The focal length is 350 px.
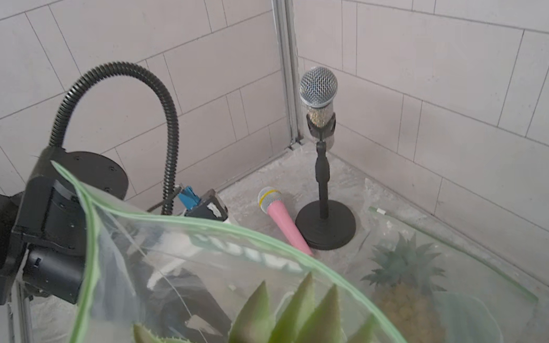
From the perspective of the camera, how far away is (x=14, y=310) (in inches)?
25.66

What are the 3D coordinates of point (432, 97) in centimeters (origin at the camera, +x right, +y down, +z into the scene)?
(25.2, -11.1, 59.3)

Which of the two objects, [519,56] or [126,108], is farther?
[126,108]

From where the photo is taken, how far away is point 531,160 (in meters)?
0.51

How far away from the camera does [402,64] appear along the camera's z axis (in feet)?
2.00

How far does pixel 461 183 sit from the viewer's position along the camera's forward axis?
616 mm

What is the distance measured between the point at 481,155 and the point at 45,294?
1.963 feet

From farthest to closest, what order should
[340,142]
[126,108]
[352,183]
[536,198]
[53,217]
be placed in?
[340,142] → [352,183] → [126,108] → [536,198] → [53,217]

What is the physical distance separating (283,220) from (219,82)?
334mm

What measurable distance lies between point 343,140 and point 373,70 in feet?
0.68

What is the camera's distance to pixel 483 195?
0.59m

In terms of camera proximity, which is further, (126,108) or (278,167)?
(278,167)

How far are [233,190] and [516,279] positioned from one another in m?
0.55

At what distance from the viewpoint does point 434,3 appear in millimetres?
520

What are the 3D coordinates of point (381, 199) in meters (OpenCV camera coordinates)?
(0.214, 0.054, 0.741)

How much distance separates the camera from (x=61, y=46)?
0.59m

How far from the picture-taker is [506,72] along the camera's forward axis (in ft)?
1.59

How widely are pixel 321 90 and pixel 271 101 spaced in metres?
0.44

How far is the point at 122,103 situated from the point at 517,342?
750mm

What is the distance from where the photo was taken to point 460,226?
0.66 meters

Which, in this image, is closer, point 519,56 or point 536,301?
point 519,56

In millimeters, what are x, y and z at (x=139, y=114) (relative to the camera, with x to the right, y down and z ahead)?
(-286, -110, 724)

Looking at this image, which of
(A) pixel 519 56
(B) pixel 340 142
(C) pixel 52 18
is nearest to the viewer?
(A) pixel 519 56
